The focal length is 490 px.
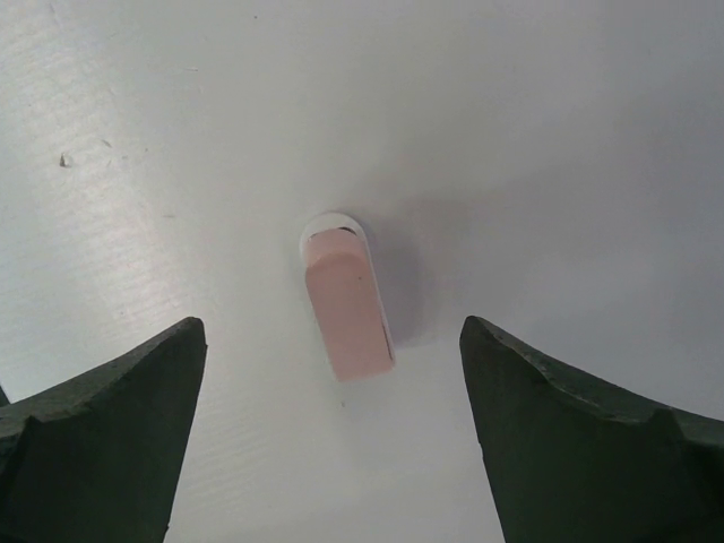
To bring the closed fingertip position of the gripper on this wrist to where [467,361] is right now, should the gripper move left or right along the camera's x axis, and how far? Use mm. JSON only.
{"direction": "right", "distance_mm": 40}

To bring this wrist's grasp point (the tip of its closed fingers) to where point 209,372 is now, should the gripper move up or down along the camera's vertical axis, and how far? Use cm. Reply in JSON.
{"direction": "down", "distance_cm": 2.7}

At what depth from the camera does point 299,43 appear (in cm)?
18.4

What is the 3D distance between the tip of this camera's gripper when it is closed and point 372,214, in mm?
67

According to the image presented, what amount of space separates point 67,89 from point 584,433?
8.06 inches

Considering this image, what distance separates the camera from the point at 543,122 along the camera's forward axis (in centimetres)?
19.7

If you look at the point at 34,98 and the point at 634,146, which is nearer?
the point at 34,98

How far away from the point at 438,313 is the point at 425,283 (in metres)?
0.015

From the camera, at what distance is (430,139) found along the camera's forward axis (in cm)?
19.5

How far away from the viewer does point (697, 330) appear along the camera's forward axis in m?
0.221

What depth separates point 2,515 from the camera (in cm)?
5.8

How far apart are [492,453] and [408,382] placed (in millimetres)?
94

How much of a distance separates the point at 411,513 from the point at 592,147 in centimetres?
18.2

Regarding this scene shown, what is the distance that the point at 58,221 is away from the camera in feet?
0.627

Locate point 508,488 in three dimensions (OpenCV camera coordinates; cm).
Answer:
(3.3, 5.0, 11.3)

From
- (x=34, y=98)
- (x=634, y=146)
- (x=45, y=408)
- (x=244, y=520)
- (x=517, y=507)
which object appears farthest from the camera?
(x=244, y=520)

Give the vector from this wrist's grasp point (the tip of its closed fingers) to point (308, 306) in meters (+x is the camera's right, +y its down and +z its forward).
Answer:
(-0.014, -0.003, 0.058)

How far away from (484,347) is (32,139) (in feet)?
0.608

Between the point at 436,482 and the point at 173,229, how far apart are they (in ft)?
0.540

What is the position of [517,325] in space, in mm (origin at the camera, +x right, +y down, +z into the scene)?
(67, 23, 215)

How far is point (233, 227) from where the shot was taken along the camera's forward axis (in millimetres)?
197

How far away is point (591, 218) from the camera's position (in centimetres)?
20.7

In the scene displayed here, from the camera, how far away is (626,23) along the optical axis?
191 millimetres

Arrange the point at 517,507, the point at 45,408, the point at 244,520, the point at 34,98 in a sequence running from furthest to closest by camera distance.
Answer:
the point at 244,520 → the point at 34,98 → the point at 517,507 → the point at 45,408

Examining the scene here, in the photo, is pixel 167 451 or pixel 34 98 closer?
pixel 167 451

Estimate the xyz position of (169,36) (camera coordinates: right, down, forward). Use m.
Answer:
(-0.073, -0.089, 0.180)
